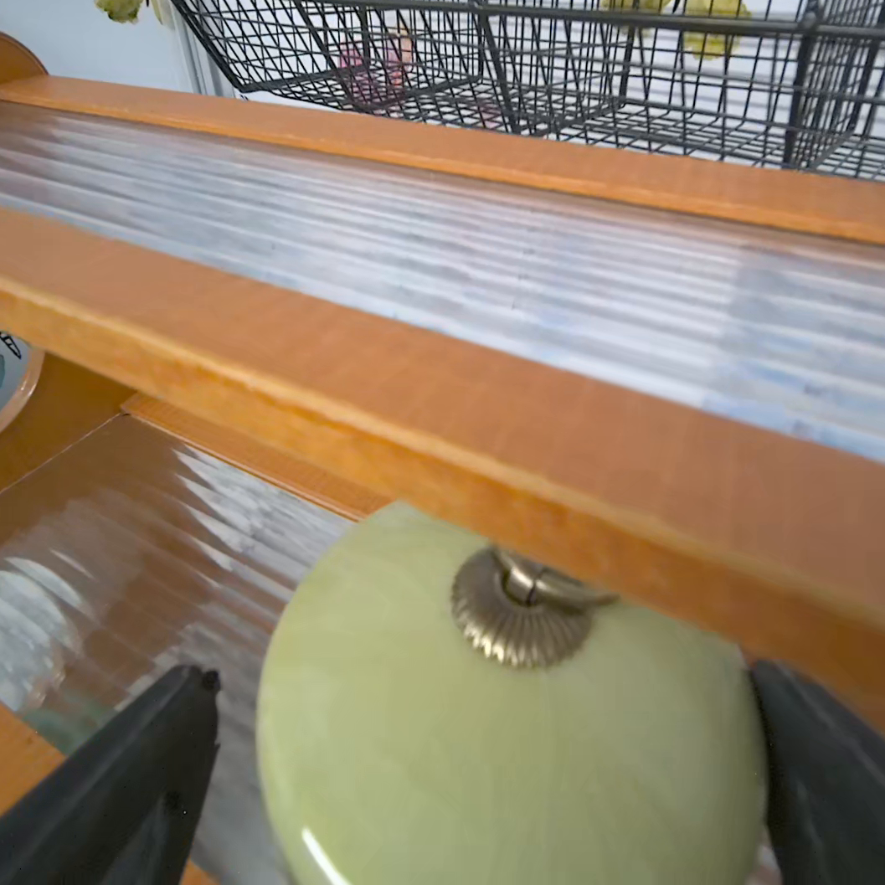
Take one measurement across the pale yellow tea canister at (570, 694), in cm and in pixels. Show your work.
Physical span ≈ 7.3 cm
Edges: (259, 694), (752, 694)
Span in the image = 752 - 259 = 493 px
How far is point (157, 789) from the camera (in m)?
0.08
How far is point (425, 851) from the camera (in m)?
0.07
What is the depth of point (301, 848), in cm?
6.9
